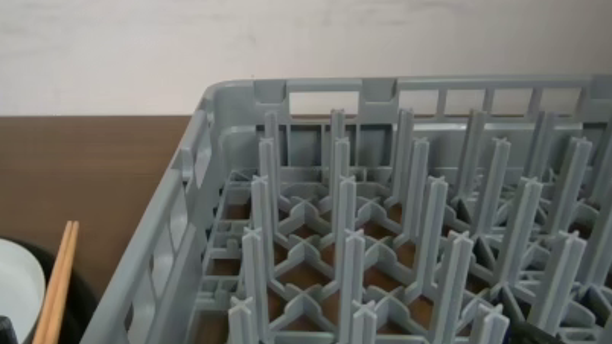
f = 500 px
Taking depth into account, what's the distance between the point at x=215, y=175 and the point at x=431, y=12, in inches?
13.1 in
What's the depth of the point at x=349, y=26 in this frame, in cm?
58.7 cm
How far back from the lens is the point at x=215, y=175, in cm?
41.4 cm
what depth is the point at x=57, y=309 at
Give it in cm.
30.1 cm
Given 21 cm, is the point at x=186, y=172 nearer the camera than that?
no
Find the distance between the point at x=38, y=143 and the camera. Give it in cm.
56.9 cm
